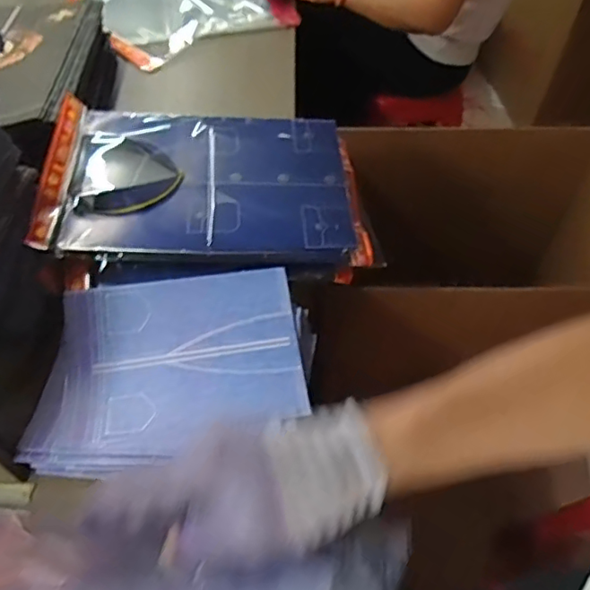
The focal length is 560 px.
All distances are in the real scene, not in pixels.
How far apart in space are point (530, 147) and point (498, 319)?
47.7 centimetres

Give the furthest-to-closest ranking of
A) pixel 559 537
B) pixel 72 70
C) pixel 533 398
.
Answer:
pixel 559 537 > pixel 72 70 > pixel 533 398

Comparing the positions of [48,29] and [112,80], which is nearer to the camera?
[48,29]

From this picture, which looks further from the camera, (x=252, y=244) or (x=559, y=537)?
(x=559, y=537)

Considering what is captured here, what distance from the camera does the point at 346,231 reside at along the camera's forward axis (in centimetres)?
77.2

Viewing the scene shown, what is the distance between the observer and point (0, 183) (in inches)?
27.20

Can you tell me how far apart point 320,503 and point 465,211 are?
111.8cm

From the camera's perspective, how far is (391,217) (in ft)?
4.29

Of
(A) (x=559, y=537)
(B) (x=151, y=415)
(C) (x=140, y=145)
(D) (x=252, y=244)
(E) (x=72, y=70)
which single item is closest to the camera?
(B) (x=151, y=415)

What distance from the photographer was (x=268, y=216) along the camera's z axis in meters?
0.78

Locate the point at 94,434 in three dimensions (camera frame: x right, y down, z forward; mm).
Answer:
(-221, 154, 620)

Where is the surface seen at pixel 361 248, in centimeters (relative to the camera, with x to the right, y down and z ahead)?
(9.1, -6.3, 76.1)

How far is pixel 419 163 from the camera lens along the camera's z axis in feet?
3.97

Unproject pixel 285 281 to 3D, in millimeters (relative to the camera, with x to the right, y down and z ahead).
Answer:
(-12, -18, 733)

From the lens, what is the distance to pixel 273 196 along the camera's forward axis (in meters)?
0.81

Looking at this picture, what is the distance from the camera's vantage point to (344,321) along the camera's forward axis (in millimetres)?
898

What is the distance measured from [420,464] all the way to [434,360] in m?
0.60

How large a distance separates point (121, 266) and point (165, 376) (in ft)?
0.53

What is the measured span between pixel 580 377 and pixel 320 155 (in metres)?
0.61

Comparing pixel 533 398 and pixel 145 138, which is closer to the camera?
pixel 533 398

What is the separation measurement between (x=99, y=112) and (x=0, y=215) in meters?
0.29

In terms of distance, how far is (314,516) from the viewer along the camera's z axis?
27.3cm

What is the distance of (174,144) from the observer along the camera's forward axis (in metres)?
0.85
